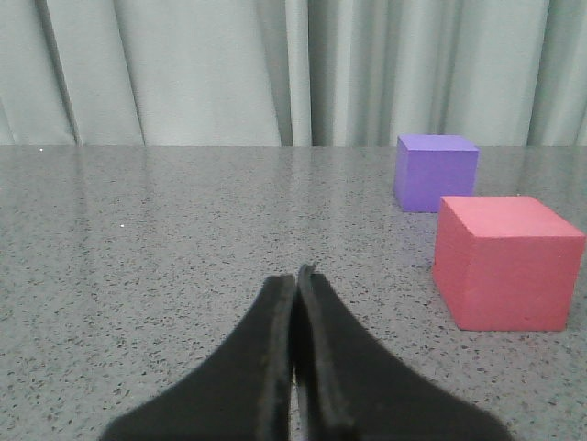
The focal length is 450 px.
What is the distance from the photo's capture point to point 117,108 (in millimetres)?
625

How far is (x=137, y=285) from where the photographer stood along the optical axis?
0.984 feet

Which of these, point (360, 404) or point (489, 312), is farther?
point (489, 312)

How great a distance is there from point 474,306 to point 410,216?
163mm

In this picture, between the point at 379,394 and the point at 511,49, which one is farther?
the point at 511,49

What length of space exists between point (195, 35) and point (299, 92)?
157mm

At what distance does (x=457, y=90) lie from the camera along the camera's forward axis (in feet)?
2.126

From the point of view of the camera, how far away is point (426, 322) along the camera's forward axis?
0.261 m

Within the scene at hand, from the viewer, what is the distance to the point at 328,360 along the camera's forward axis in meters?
0.075

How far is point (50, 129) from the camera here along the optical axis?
0.635 meters

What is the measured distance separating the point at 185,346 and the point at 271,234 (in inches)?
5.67

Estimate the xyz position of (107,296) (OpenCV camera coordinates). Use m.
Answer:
(-0.119, 0.061, 0.288)

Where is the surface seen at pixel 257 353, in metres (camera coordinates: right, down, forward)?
(-0.006, 0.026, 0.077)

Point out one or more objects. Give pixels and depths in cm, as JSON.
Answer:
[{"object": "pink cube", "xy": [507, 262], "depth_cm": 23.8}]

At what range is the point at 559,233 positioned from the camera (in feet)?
0.769

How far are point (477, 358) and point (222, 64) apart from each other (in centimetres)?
50.3

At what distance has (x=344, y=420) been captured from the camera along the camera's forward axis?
59 mm
